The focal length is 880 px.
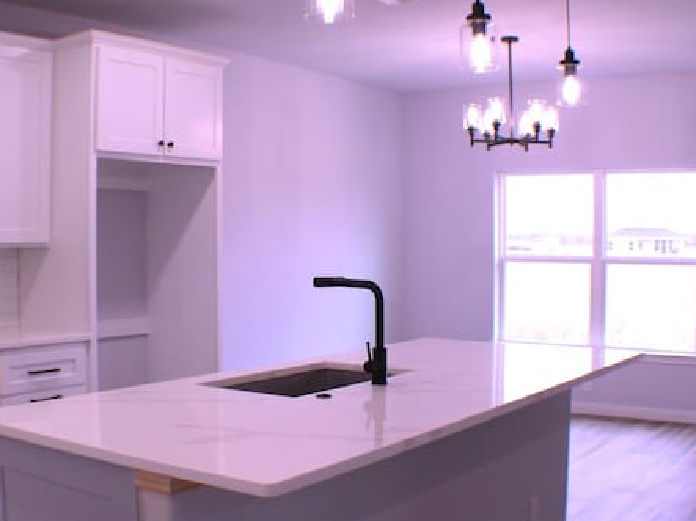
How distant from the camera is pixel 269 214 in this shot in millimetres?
5997

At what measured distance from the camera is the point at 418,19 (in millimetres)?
4958

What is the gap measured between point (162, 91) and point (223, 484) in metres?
3.17

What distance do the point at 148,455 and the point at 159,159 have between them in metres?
2.85

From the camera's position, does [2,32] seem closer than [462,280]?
Yes

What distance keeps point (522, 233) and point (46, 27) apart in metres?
4.23

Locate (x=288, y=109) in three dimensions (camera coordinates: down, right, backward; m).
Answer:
(-1.06, -0.42, -6.18)

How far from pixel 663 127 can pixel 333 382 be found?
4.41 m

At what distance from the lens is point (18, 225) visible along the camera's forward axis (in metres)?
4.26

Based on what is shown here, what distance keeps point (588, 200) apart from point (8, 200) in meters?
4.59

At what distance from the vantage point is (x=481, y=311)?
7399 millimetres

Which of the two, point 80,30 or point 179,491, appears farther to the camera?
point 80,30

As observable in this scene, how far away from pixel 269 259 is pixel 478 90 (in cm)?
250

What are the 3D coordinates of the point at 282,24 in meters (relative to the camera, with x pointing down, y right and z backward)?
(-1.34, -0.38, -5.01)

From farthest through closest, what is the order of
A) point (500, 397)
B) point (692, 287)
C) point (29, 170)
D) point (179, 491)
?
point (692, 287), point (29, 170), point (500, 397), point (179, 491)

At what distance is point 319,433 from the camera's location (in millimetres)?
2102

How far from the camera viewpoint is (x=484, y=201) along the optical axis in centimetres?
737

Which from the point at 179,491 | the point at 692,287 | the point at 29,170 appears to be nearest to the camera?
the point at 179,491

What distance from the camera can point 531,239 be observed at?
7.35 m

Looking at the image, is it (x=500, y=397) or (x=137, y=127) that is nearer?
(x=500, y=397)

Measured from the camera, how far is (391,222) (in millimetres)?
7532

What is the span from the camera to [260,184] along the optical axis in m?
5.91

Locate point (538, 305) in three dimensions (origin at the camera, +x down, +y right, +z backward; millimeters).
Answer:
(370, 1555, -7329)
